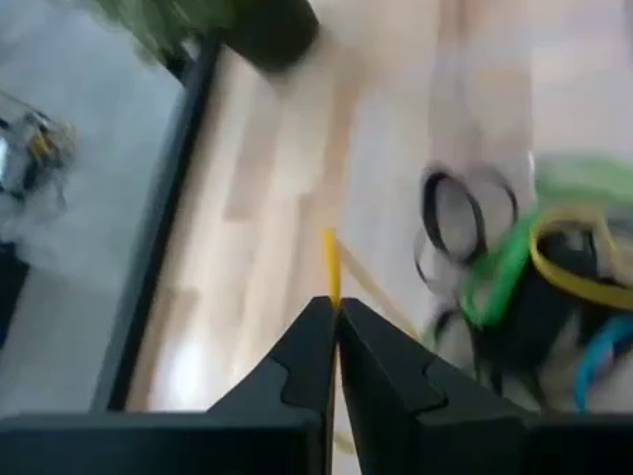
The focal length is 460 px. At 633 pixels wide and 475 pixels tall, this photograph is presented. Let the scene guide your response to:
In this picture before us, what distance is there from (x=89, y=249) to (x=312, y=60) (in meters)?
2.02

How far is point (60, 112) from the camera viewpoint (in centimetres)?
283.5

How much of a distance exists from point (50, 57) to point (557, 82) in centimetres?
392.7

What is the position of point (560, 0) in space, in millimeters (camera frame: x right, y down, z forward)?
(140, -137, 268)

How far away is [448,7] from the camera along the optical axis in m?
0.31

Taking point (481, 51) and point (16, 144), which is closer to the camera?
point (481, 51)

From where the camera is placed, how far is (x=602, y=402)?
18.8 centimetres

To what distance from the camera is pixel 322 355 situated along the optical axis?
75 mm

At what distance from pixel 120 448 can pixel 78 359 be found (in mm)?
2076

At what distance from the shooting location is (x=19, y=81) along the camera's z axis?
134.97 inches

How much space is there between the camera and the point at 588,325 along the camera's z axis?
18.1cm

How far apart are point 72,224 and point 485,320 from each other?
243.1 cm

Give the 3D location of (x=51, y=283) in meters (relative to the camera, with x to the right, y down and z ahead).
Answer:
(-1.282, 0.222, 2.143)

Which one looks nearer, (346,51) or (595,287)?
(595,287)

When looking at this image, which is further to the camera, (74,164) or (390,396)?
(74,164)

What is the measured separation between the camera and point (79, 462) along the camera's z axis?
0.04 metres

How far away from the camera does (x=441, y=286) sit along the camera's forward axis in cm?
24.2
